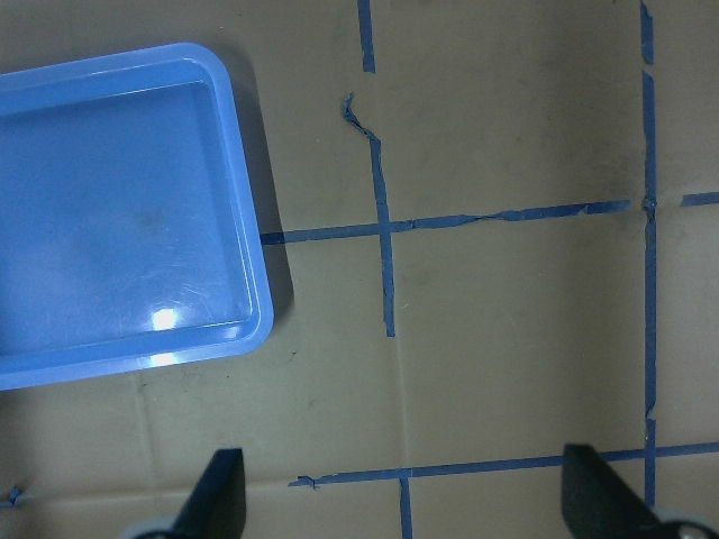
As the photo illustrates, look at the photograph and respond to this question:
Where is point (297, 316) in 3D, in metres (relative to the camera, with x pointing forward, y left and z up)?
(0.486, 0.060, -0.043)

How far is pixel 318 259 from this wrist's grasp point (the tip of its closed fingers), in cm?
32.8

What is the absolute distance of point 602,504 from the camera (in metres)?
0.120

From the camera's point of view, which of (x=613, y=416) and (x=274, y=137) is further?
(x=613, y=416)

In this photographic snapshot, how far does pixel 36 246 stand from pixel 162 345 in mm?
148

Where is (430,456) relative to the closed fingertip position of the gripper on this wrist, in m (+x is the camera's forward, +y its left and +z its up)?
(0.347, -0.055, -0.124)

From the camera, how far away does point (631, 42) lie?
44.2 cm

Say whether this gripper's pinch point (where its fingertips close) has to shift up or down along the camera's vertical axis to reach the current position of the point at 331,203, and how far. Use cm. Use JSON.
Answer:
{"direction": "up", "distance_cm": 11.7}

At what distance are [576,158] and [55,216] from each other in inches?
18.50

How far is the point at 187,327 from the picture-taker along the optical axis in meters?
0.489

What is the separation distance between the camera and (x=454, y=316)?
1.586 ft

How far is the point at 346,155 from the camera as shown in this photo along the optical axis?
0.461 meters

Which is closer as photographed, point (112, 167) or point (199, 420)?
point (112, 167)

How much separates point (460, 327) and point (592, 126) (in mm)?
212

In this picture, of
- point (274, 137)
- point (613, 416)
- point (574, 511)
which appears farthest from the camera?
point (613, 416)

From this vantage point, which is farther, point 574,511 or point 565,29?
point 565,29

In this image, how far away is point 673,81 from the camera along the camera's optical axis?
0.446m

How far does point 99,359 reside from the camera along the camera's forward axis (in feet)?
1.546

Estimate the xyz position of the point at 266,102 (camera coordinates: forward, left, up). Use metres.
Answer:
(0.455, 0.083, 0.145)

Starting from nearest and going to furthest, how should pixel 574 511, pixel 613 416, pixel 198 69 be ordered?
pixel 574 511
pixel 198 69
pixel 613 416

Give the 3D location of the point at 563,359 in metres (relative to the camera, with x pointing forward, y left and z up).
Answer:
(0.488, -0.188, -0.084)

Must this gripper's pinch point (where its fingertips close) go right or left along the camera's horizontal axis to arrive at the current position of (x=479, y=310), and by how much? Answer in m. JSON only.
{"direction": "right", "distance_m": 0.096}

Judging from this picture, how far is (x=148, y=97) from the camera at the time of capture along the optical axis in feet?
1.495

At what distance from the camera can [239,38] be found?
0.447m

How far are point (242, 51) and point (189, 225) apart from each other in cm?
15.9

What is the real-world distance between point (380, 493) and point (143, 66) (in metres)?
0.442

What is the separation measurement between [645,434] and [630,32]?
367 millimetres
